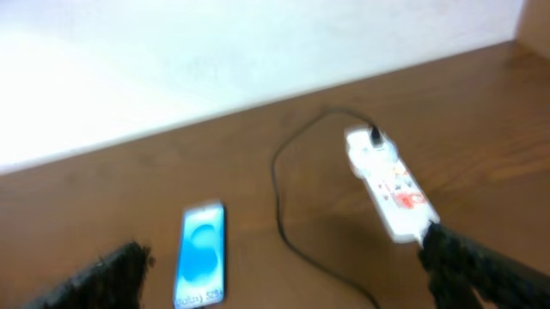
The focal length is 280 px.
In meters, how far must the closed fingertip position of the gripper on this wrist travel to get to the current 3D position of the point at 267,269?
0.311

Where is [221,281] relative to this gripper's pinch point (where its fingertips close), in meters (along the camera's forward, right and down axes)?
(0.281, -0.069, 0.139)

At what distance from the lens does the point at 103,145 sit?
27.43 inches

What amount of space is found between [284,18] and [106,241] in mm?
523

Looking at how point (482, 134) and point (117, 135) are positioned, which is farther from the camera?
point (117, 135)

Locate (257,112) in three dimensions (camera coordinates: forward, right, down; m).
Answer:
(0.646, -0.035, -0.094)

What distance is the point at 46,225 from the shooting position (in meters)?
0.540

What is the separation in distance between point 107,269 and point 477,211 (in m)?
0.436

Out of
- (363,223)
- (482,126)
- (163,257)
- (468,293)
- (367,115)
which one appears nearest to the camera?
(468,293)

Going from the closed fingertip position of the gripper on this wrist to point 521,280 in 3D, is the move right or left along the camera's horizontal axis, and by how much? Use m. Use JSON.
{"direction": "right", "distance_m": 0.055}

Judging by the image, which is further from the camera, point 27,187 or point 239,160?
point 27,187

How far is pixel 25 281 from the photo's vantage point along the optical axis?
1.495ft

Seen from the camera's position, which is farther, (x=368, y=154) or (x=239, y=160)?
(x=239, y=160)

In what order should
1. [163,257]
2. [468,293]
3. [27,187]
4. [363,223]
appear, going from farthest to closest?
[27,187] → [163,257] → [363,223] → [468,293]

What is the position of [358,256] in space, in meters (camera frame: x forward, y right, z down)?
(0.365, 0.114, 0.135)

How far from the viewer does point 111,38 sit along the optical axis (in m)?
0.544

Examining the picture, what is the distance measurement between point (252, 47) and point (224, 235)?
37.5 centimetres

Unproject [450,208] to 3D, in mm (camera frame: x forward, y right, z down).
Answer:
(381, 246, 76)

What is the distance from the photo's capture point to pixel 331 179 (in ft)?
1.521

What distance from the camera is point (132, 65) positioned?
584mm

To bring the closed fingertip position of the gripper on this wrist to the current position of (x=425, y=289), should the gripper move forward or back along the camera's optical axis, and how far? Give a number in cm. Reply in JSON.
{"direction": "forward", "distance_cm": 22.5}

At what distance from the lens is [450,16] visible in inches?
22.18

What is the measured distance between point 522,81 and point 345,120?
33.4 centimetres

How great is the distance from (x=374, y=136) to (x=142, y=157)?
0.493 m

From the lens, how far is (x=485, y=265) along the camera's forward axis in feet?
0.221

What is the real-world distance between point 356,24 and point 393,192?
1.175 feet

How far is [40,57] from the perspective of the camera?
561 millimetres
